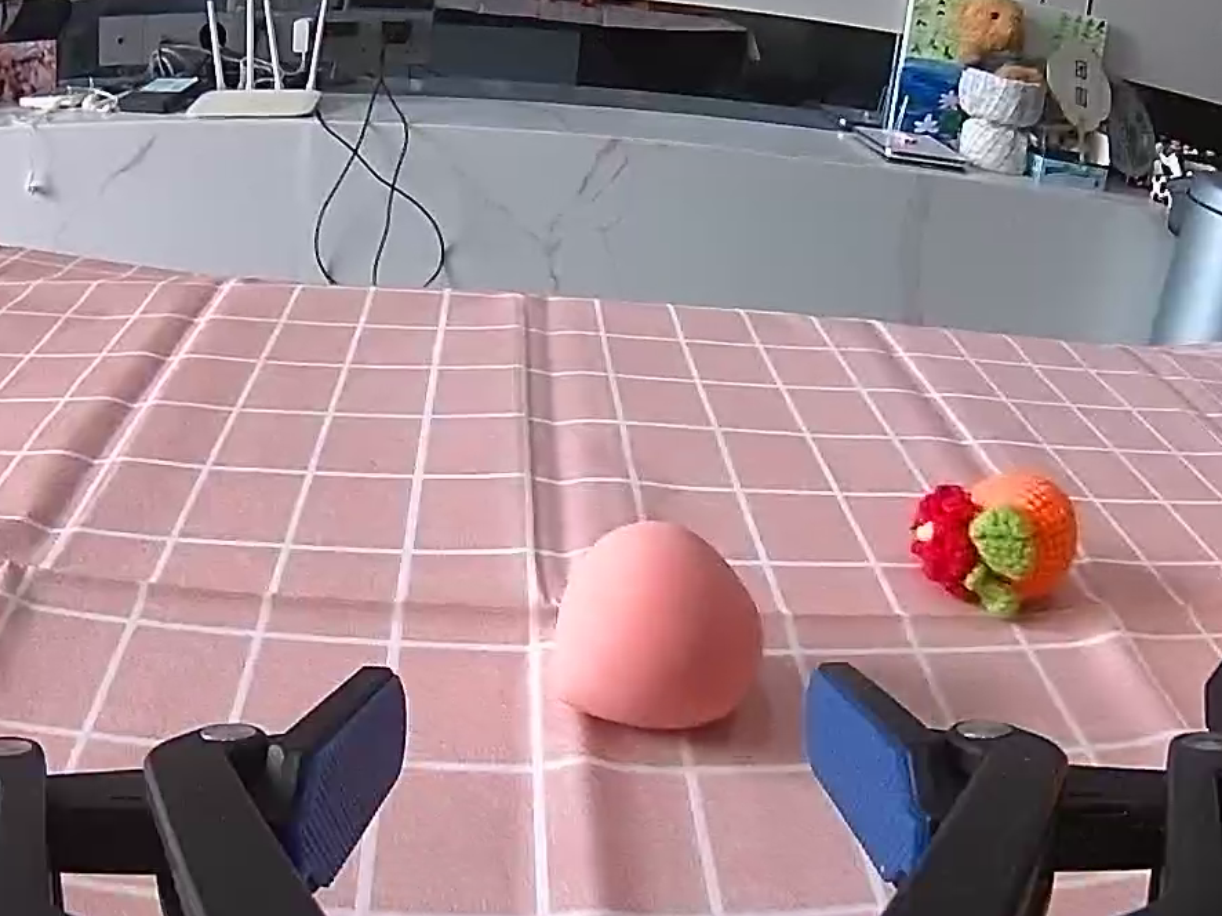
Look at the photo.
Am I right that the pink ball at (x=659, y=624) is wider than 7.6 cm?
no
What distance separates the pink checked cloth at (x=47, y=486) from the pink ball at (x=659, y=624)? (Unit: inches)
9.2 in
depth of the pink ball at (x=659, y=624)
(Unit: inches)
9.7 in
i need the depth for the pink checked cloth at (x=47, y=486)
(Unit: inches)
13.1 in
